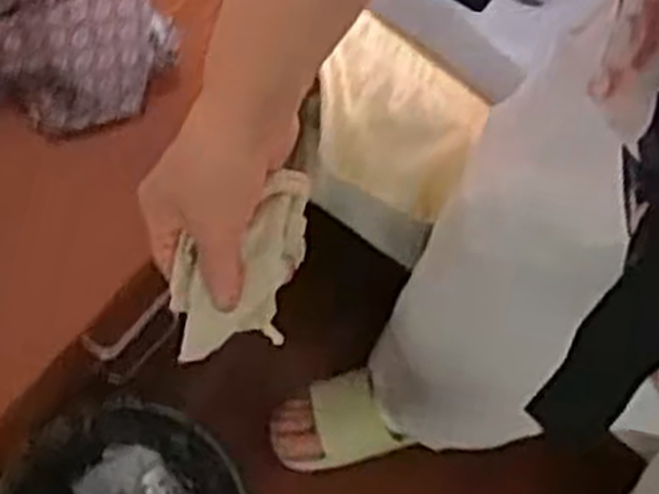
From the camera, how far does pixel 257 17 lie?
0.464m

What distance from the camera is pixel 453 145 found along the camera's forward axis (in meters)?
0.842

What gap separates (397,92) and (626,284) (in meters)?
0.441

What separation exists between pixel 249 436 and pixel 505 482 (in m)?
0.272

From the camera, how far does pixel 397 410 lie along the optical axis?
3.579 ft

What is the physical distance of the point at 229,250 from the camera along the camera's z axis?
0.524 m

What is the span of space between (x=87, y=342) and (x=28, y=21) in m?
0.280

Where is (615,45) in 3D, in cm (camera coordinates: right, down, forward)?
(9.4, -6.9, 36.9)

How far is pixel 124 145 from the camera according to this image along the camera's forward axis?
0.913 meters

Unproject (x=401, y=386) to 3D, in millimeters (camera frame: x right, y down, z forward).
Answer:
(65, 139, 1053)

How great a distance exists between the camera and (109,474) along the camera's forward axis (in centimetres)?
113.2

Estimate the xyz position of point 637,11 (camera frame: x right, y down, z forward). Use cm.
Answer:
(9.9, -7.9, 36.3)

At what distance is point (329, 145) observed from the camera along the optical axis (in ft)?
2.931

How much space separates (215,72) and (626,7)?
7.50 inches

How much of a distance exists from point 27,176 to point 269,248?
1.514ft

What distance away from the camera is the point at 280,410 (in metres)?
1.155

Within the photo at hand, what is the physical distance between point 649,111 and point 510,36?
1.607 ft

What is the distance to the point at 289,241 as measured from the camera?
536 millimetres
